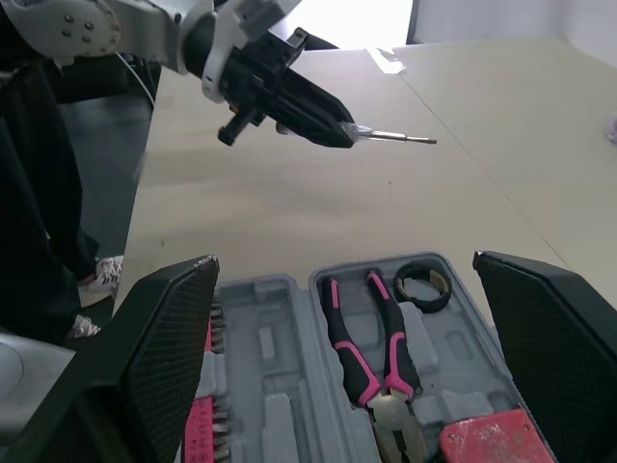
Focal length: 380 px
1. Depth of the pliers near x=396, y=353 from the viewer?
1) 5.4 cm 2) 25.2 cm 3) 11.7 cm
2)
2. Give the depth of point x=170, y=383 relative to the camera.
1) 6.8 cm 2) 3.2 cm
1)
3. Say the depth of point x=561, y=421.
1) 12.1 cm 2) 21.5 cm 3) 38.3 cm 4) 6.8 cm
4)
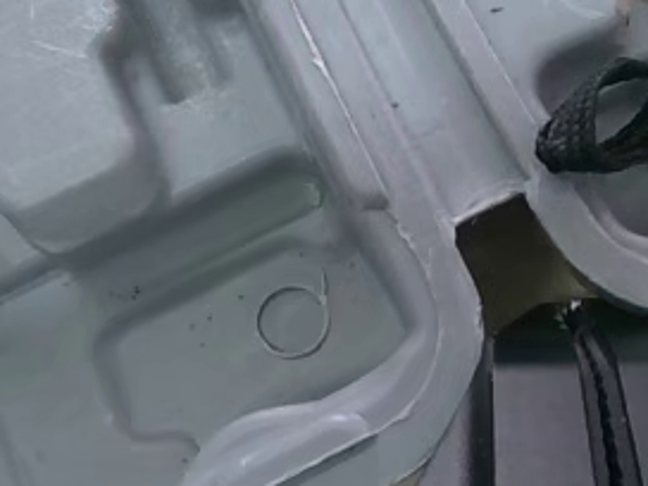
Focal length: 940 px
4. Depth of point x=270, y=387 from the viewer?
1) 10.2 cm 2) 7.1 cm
1)
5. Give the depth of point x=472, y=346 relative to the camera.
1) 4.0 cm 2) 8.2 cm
2)
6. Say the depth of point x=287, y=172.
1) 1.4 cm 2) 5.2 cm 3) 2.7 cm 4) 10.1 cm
4)
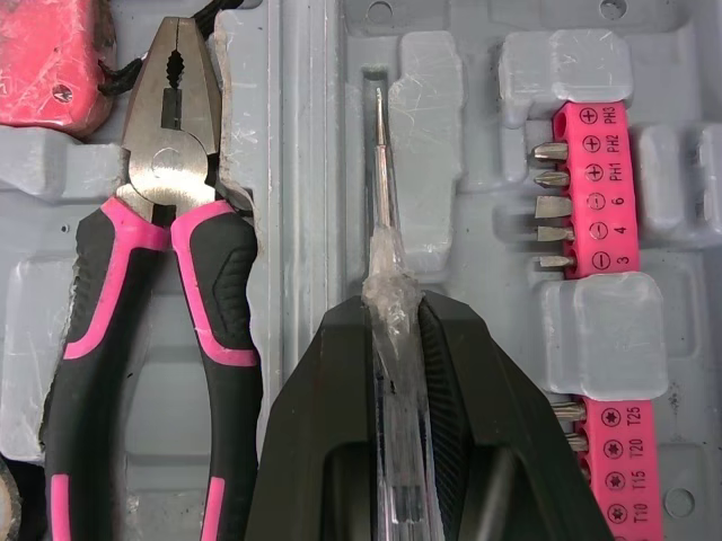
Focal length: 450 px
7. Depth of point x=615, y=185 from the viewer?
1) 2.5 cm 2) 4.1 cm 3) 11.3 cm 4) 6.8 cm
3)
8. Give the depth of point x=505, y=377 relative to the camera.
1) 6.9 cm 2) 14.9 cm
1)
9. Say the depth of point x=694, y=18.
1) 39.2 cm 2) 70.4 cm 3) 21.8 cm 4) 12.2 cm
4)
